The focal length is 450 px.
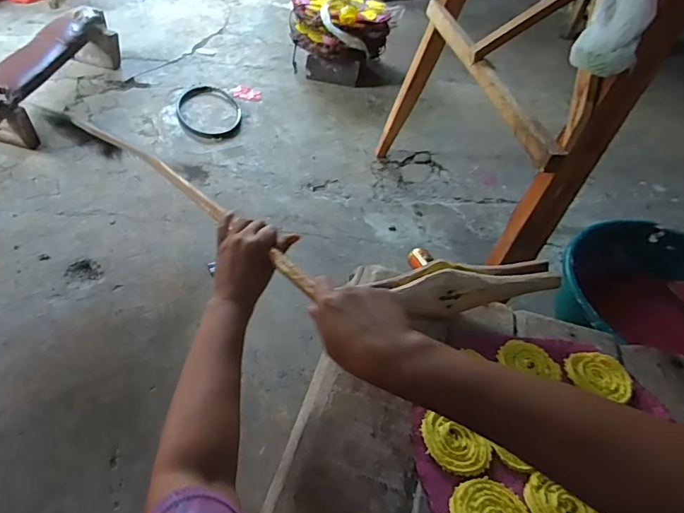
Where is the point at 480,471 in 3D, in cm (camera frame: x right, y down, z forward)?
(14.8, 24.1, 52.0)

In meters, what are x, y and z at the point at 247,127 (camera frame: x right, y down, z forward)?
(-0.330, -0.429, 1.510)

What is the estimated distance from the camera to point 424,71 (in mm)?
1274

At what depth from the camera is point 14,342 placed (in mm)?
819

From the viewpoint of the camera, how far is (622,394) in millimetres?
626

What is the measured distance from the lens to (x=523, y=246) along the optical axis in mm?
866

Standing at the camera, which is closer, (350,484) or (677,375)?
(350,484)

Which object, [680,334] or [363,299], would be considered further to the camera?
[680,334]

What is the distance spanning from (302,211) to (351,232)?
0.492 feet

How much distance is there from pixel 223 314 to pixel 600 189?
1420 millimetres

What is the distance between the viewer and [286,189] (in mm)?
1324

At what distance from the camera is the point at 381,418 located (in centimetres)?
53.8

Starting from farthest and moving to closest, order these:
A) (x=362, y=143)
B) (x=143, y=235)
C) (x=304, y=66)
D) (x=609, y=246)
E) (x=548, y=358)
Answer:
(x=304, y=66), (x=362, y=143), (x=609, y=246), (x=143, y=235), (x=548, y=358)

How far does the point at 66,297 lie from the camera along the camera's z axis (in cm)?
93.0

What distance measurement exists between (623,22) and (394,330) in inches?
19.92

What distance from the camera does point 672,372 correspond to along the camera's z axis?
0.679m

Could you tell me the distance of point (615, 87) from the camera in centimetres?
68.4

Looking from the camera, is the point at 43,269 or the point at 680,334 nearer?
the point at 43,269

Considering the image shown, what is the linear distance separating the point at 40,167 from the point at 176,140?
0.406 meters

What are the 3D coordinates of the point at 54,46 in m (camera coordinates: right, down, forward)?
(-0.936, -0.680, 1.366)

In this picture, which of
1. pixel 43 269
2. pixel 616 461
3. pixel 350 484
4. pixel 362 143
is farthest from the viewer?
pixel 362 143

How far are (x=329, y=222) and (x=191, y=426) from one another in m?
0.914

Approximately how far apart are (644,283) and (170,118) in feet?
4.620
